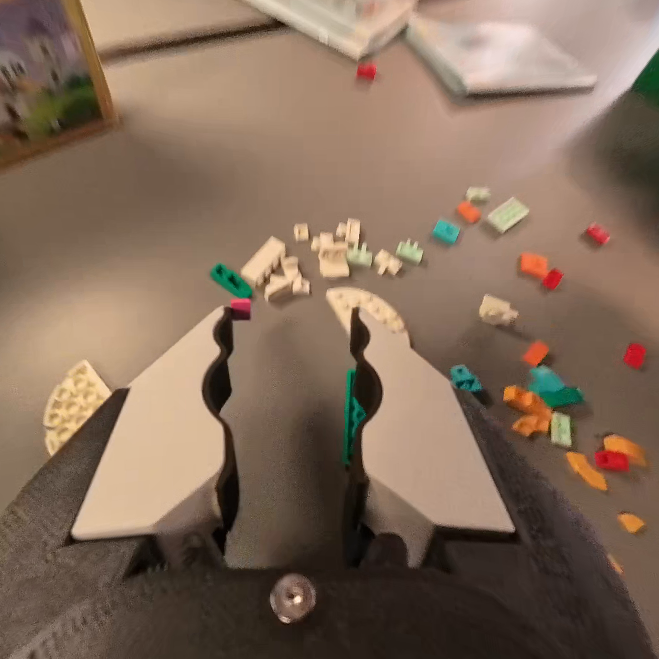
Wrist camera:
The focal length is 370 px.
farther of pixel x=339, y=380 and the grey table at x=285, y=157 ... The grey table at x=285, y=157.
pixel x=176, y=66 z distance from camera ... 29.8 centimetres.
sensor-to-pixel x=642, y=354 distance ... 24.1 centimetres.
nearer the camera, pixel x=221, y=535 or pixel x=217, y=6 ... Pixel x=221, y=535.
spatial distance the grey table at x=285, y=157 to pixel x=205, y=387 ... 22.8 centimetres.
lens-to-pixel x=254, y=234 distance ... 22.9 centimetres.
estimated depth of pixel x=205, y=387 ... 9.0 centimetres.
